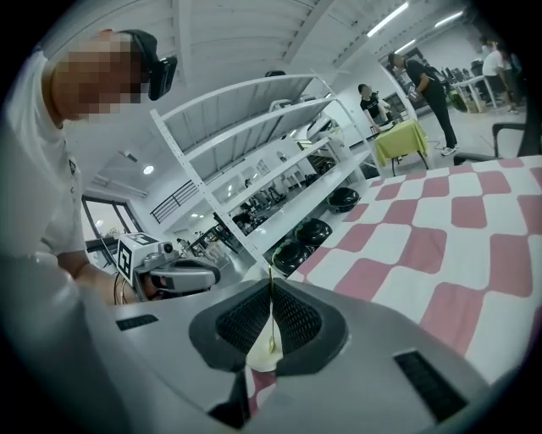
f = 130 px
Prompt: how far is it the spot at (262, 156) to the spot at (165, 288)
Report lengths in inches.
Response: Approx. 219.7 in

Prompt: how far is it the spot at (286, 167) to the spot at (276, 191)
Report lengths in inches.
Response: Approx. 163.4 in

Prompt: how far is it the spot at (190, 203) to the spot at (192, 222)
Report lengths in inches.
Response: Approx. 35.3 in

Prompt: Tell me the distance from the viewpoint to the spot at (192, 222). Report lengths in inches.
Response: Approx. 218.9 in

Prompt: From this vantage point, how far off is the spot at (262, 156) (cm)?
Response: Approx. 506.6 cm

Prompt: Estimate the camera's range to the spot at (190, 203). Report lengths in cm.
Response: Approx. 553.3 cm

